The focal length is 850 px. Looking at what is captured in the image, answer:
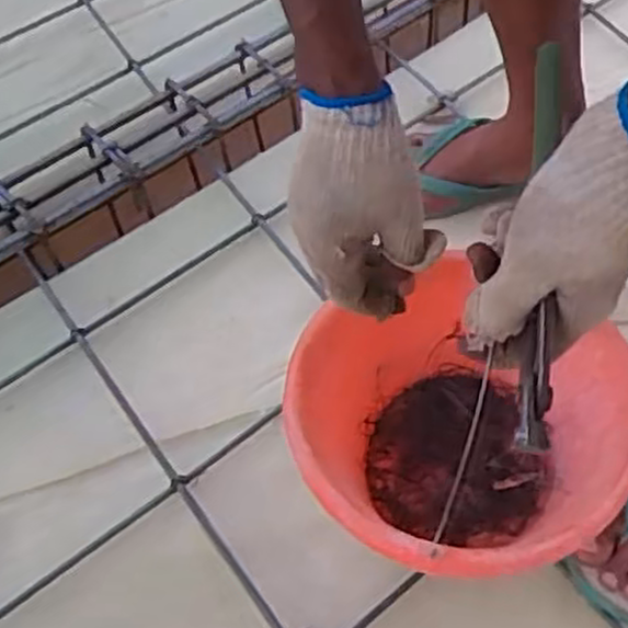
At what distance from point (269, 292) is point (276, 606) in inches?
11.32

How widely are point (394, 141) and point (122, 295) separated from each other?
0.441 meters

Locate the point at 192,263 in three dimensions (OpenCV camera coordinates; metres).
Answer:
(-0.120, -0.054, 0.887)

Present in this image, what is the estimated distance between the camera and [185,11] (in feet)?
3.685

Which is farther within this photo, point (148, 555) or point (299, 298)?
point (299, 298)

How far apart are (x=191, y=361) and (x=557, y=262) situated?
0.482 meters

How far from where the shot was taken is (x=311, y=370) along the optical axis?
0.637 m

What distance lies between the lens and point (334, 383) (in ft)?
2.182

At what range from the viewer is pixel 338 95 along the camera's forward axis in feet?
1.626

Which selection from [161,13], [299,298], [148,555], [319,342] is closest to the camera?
[319,342]

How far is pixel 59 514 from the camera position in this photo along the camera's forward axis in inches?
29.59

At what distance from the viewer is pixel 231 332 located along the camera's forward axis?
83.6cm

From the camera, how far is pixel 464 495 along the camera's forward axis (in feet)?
2.307

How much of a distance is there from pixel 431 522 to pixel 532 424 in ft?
1.011

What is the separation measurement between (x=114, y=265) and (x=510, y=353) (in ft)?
1.757

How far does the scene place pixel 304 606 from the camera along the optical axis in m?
0.713

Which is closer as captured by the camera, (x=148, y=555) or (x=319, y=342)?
(x=319, y=342)

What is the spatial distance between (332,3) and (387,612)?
47.2cm

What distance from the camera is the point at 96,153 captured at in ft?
3.113

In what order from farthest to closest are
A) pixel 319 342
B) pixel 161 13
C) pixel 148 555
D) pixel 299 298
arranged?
pixel 161 13
pixel 299 298
pixel 148 555
pixel 319 342

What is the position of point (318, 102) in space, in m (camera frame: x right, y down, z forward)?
(0.003, -0.127, 0.502)

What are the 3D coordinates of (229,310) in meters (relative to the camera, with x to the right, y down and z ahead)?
(-0.078, -0.006, 0.848)
